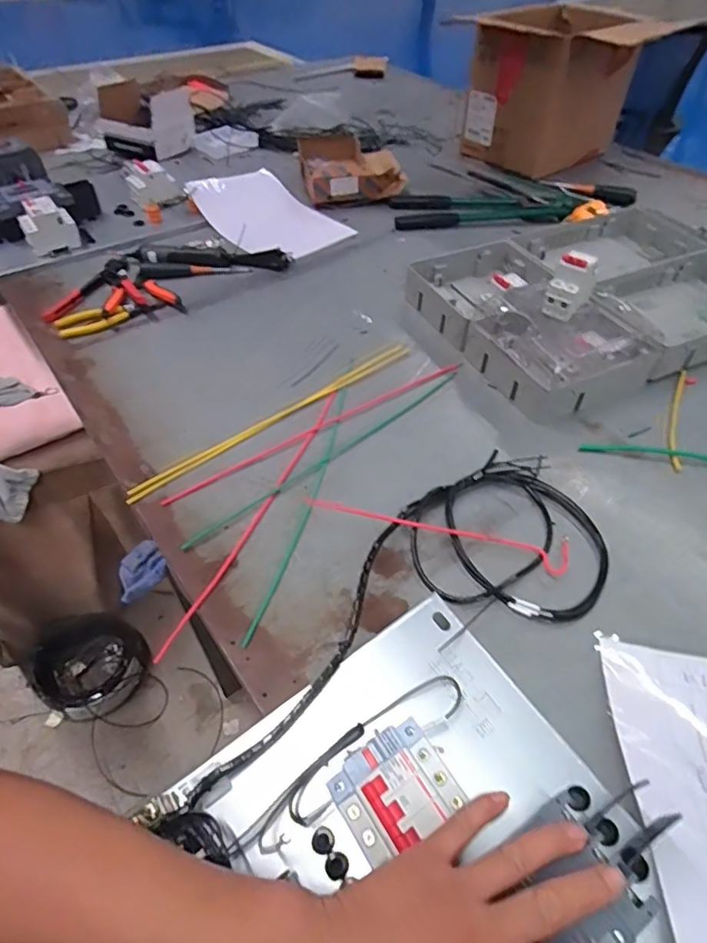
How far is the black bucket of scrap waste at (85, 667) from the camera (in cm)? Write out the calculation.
Opposite edges: (46, 706), (129, 623)
Physical size ≈ 23.5 cm
Size in pixels = √((129 − 46)² + (706 − 623)²) = 117 px
Focal length ≈ 550 px
Depth = focal length × physical size ÷ size in pixels = 550 × 23.5 ÷ 117 = 110.5 cm
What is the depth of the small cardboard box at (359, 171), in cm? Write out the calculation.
Opposite edges: (301, 174), (404, 174)
Physical size ≈ 22.9 cm
Size in pixels = 404 − 301 = 103 px
Depth = focal length × physical size ÷ size in pixels = 550 × 22.9 ÷ 103 = 122.3 cm
